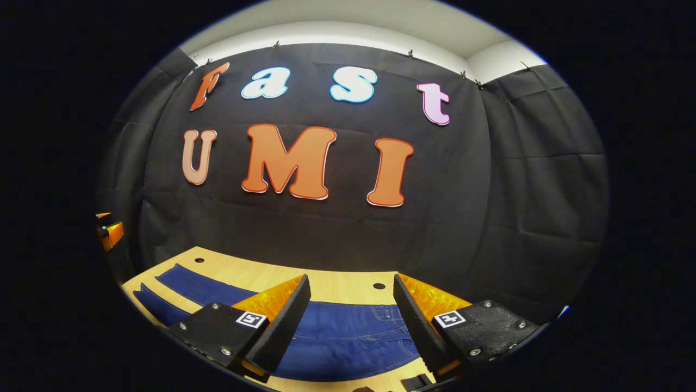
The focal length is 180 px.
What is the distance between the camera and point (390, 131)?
0.640 metres

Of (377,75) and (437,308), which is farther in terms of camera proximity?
(377,75)

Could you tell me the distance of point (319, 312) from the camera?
43.0 centimetres

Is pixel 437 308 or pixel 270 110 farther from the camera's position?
pixel 270 110

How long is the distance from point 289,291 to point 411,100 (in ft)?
2.756

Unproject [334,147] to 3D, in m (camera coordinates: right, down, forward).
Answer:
(-0.056, -0.223, 0.623)

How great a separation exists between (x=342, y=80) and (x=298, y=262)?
0.926 metres

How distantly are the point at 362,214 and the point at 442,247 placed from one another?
45.6 centimetres

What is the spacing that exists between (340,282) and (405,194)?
1.664 feet

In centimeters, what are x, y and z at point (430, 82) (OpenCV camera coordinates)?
(41.3, -67.5, 60.9)

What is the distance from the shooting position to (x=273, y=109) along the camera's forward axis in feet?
1.816

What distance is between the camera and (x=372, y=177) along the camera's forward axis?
671 millimetres

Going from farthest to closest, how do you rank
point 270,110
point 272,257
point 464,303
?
point 272,257
point 270,110
point 464,303

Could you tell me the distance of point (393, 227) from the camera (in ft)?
2.413

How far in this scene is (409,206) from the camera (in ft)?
2.372

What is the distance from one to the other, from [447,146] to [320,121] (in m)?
0.581

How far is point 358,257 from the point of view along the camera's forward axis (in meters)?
0.748

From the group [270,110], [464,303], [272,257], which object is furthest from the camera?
[272,257]

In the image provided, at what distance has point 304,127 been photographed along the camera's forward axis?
590 mm

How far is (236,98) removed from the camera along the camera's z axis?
1.667 ft

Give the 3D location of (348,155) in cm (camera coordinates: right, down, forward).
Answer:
(-0.1, -19.3, 63.8)

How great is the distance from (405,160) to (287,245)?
64.1 centimetres

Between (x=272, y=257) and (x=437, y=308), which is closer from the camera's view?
(x=437, y=308)
